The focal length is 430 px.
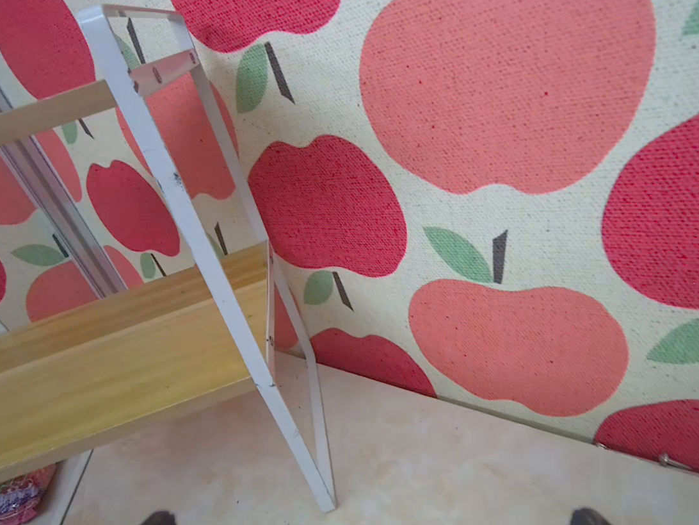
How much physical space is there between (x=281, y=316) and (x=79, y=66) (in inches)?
13.75

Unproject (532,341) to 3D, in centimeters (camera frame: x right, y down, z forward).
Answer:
(15.6, 6.4, 35.5)

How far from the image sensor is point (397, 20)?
0.293 meters

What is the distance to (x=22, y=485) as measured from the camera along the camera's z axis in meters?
0.467

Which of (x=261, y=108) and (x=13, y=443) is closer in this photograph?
(x=13, y=443)

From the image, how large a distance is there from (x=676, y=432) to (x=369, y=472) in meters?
0.252

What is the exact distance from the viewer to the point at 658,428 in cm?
32.3

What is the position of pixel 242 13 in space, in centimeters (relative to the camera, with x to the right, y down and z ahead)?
(-8.4, -18.5, 35.9)

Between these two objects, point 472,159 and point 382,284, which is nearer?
point 472,159

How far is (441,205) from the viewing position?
1.120 ft

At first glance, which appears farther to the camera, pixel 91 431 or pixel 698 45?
pixel 91 431

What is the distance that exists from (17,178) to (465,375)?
68.8cm

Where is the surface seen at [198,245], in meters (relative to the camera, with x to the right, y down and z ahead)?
(-0.080, -0.008, 0.235)

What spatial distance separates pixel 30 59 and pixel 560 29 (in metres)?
0.605

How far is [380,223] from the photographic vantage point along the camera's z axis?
15.12 inches

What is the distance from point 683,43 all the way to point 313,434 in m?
0.407

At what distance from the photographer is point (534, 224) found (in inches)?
12.07

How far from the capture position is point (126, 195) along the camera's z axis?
60.3cm

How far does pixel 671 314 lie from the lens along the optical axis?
0.281m

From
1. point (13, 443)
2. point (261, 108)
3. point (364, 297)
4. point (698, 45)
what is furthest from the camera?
point (364, 297)

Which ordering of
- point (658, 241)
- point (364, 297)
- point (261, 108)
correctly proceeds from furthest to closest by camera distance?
point (364, 297) > point (261, 108) > point (658, 241)

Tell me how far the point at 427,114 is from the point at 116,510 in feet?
1.508

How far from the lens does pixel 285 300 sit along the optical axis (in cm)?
51.0
